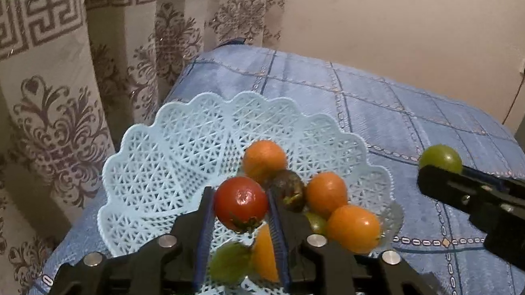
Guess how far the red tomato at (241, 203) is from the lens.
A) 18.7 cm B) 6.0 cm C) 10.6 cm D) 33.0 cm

C

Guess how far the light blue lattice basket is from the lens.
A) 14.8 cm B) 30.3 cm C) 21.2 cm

C

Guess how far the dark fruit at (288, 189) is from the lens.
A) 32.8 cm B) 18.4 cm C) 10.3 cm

B

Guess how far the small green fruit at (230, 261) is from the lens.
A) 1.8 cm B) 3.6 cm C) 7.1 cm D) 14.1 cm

D

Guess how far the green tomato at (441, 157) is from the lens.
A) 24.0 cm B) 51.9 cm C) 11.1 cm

C

